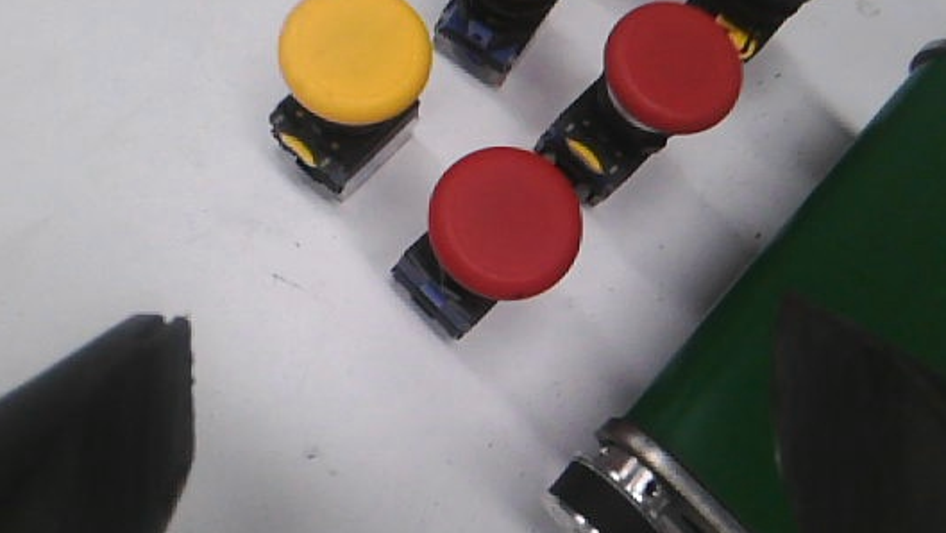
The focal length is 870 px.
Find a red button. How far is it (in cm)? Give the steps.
Location: (505, 215)
Edge pixels: (505, 147), (505, 299)
Size in the image = 299 − 147 = 152 px
Physical size ≈ 3.8 cm
Depth = focal length × physical size / size in the image = 870 × 3.8 / 152 = 21.8 cm
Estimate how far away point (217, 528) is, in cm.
24.5
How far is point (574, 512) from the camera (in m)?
0.20
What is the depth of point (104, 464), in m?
0.08
